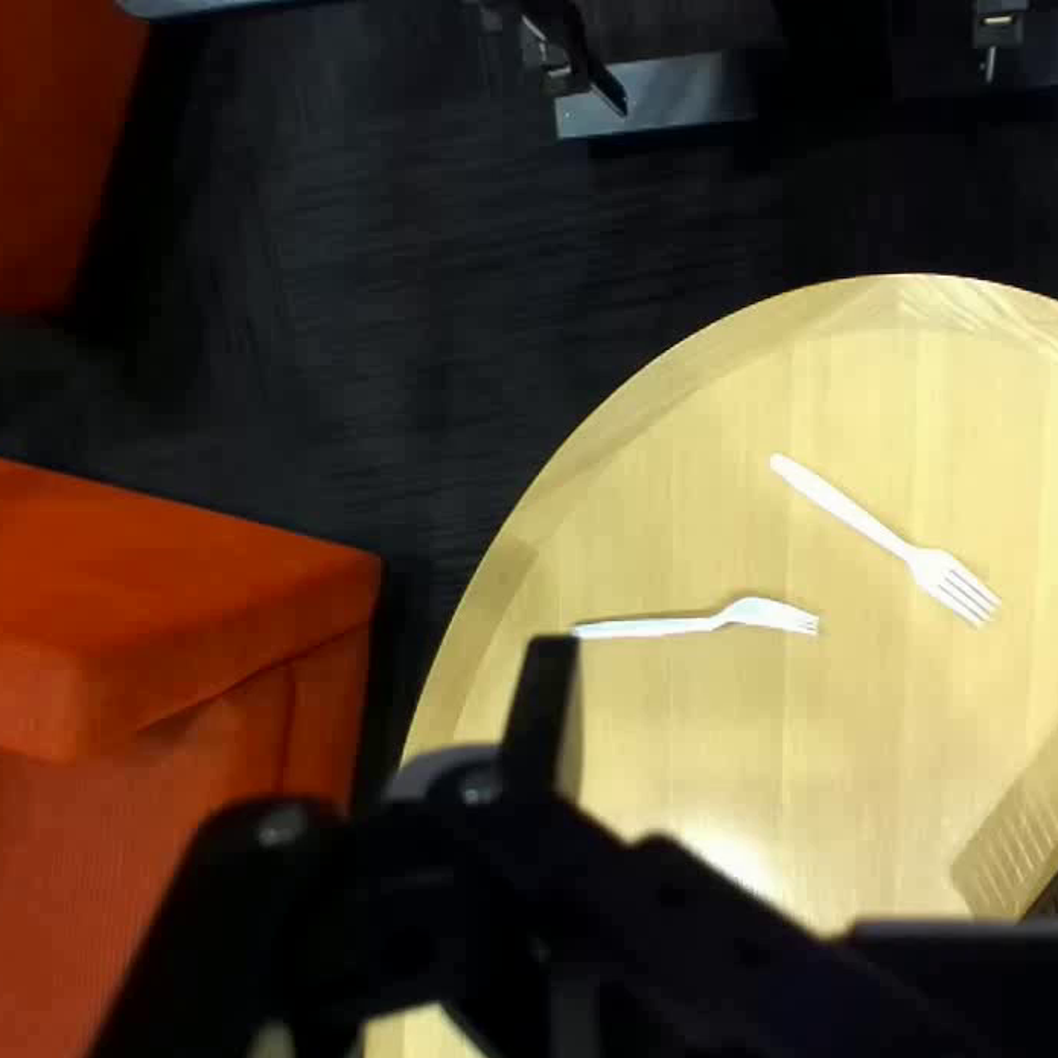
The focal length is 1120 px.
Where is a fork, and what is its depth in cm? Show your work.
Location: (941, 576)
Endpoints: (800, 464), (992, 616)
Span in pixels = sqrt((992 - 800)**2 + (616 - 464)**2) = 245 px
Real span ~ 14.9 cm
Distance = focal length * real span / span in pixels = 1120 * 14.9 / 245 = 68.1 cm
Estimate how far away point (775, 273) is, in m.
1.193
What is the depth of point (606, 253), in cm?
122.4
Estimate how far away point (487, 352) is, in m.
1.262
